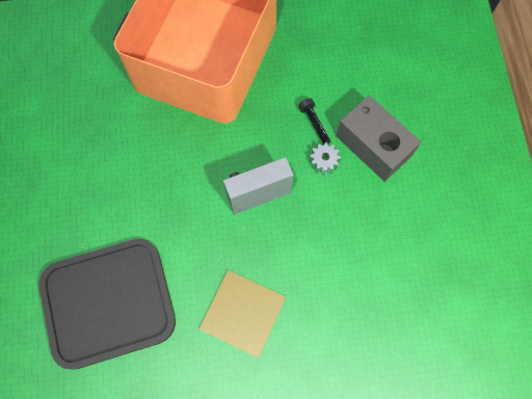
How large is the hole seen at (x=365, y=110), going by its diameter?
1.1 cm
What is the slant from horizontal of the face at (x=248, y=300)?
0°
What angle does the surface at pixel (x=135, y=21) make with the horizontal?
90°
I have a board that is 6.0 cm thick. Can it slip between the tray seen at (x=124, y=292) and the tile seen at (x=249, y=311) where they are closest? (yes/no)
No
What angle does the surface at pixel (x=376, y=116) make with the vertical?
90°
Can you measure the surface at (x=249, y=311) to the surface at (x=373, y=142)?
26.8 cm
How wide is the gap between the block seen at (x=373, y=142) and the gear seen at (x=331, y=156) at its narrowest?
1.9 cm
